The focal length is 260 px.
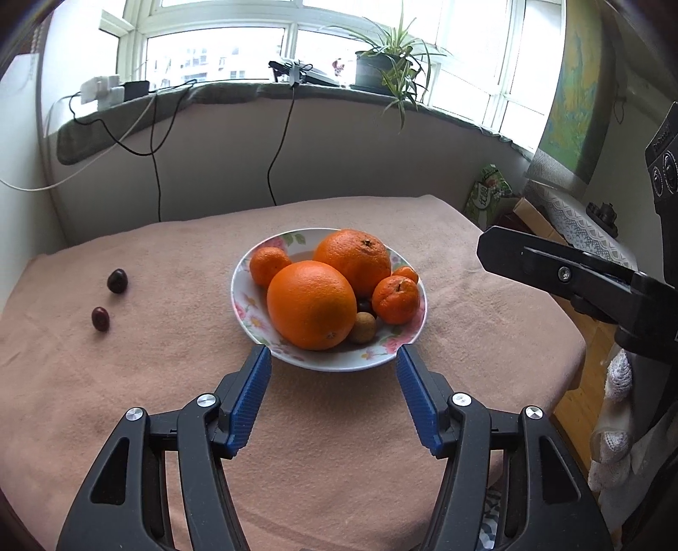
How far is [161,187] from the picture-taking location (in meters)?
0.391

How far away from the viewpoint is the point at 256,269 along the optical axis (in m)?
0.221

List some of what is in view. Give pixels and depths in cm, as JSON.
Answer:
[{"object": "floral bowl", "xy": [245, 296], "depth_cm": 21.7}, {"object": "large orange", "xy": [311, 304], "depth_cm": 17.1}, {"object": "pink cloth-covered table", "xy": [127, 381], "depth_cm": 15.7}, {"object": "small brown fruit", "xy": [363, 327], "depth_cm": 20.4}]

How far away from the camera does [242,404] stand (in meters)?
0.074

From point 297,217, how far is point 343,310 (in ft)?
0.768

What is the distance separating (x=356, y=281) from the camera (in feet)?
0.736

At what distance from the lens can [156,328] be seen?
0.664 feet

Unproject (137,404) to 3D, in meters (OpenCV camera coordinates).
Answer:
(-0.155, 0.096, 0.145)

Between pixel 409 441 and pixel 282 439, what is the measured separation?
0.302ft

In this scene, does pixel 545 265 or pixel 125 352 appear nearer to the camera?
pixel 545 265

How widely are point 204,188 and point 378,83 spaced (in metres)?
0.459

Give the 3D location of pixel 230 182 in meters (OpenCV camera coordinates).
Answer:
(-0.201, -0.194, 0.453)

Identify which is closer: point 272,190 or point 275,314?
point 275,314

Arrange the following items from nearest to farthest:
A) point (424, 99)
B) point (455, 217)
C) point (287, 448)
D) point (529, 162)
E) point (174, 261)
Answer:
point (287, 448) → point (174, 261) → point (455, 217) → point (529, 162) → point (424, 99)

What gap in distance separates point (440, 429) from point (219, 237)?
1.065 ft

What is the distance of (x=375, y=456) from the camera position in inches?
6.01

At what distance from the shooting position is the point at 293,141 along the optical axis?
1.495 feet

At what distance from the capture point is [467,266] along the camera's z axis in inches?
13.42
